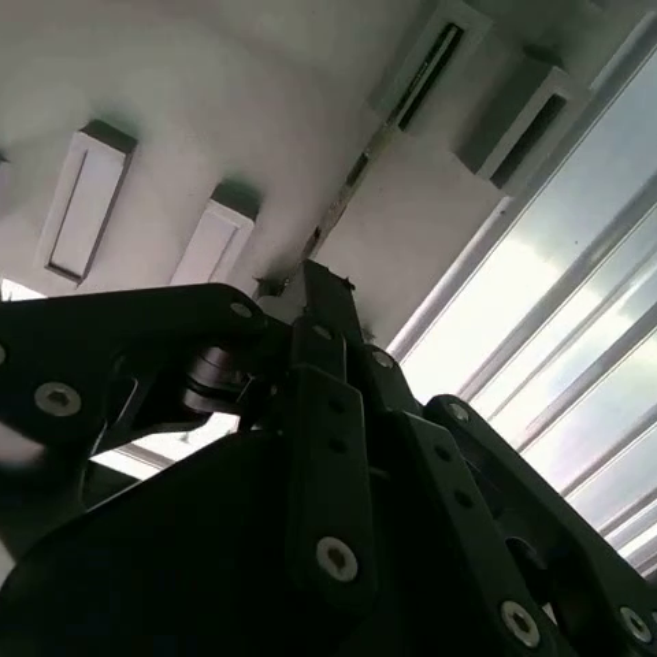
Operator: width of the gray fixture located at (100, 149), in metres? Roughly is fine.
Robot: Approximately 0.02 metres
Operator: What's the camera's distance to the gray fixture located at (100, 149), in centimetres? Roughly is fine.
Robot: Approximately 18 centimetres
